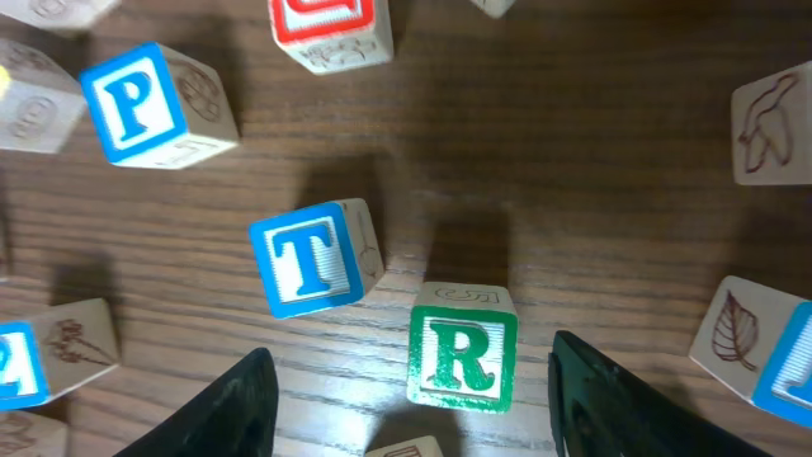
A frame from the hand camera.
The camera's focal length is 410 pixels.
Question: To point the jaws dead-on at the blue-edged block near x=23, y=385, how much should they move horizontally and vertically in the gripper's own frame? No need to be exact.
Answer: 0.13 metres to the left, 0.04 metres down

Question: how far do I still have to push forward to be even with the blue-edged block near x=23, y=385
No need to be exact.
Answer: 0.03 metres

Question: Can you tell me how I should move the hand, sideways, vertically and forward or back, to get to the cube near x=161, y=116? No need to be exact.
Answer: 0.07 metres to the left, 0.05 metres up, 0.05 metres forward

